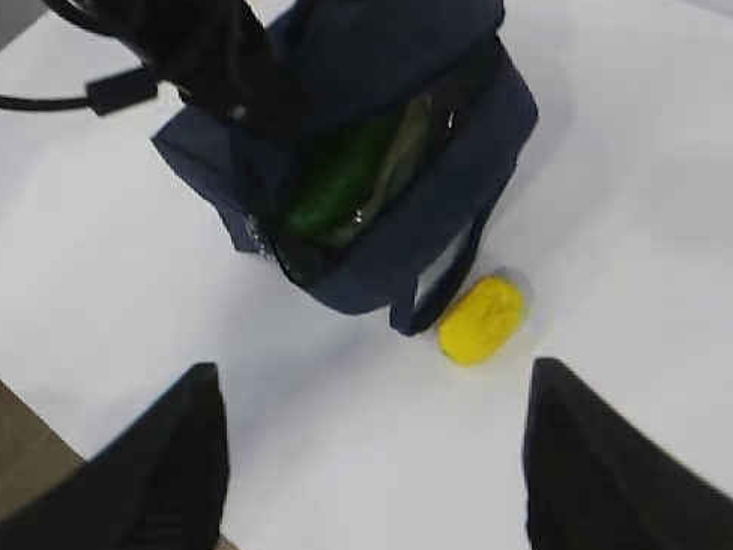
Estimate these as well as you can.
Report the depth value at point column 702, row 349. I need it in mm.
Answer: It's roughly 499 mm from the lens.
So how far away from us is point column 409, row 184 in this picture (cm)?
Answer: It's roughly 45.3 cm from the lens.
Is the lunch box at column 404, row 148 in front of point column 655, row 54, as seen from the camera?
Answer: Yes
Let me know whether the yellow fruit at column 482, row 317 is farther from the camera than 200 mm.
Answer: Yes
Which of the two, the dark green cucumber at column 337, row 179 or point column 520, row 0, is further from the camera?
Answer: Probably point column 520, row 0.
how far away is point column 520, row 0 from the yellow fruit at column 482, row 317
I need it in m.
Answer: Roughly 0.350 m.
